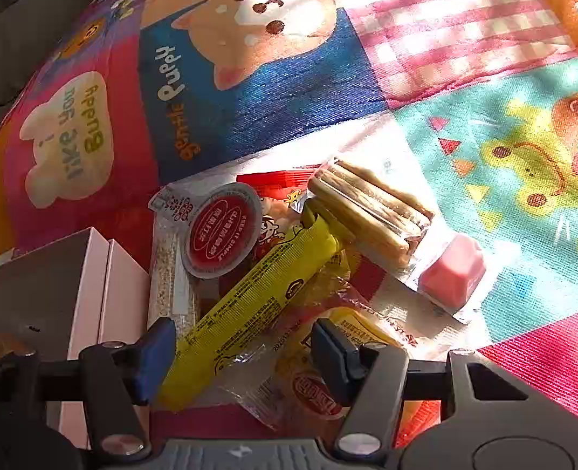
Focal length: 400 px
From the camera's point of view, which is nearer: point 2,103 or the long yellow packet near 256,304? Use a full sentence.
Between point 2,103 and the long yellow packet near 256,304, the one closer to the camera is the long yellow packet near 256,304.
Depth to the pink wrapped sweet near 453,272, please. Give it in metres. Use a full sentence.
The pink wrapped sweet near 453,272 sits 0.184 m from the camera.
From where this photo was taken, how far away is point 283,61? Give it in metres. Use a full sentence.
Point 283,61 lies at roughly 0.321 m from the camera.
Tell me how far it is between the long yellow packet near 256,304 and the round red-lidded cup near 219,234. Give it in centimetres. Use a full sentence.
Going straight from the long yellow packet near 256,304 to the round red-lidded cup near 219,234 covers 5.7 cm.
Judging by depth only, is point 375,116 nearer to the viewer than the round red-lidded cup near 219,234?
No.
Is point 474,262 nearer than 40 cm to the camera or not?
Yes.
